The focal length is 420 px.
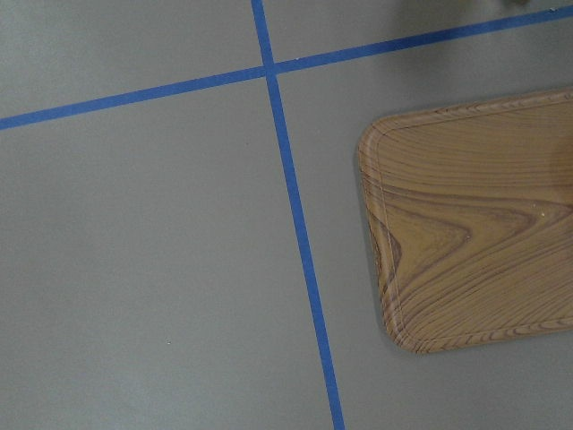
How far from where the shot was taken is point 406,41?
0.378m

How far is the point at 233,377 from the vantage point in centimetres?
39.3

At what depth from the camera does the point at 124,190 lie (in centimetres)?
38.5

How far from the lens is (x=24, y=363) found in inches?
15.48

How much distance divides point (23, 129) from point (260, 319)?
0.924 ft

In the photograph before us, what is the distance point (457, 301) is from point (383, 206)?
0.108 meters

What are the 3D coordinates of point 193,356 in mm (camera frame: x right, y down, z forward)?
(-87, 132, 392)

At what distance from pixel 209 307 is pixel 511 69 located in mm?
354

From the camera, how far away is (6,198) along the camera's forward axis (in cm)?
38.6

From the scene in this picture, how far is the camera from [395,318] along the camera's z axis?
375mm

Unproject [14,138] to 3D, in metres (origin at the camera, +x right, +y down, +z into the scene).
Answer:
(-0.252, -0.073, 0.383)

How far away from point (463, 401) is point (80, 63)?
1.563 feet

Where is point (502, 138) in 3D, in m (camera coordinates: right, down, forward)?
(0.191, -0.069, 0.366)

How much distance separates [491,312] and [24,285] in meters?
0.431

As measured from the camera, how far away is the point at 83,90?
381mm

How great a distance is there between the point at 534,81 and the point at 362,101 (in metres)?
0.159

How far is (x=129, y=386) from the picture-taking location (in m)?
0.394

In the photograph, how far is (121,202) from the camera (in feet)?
1.265
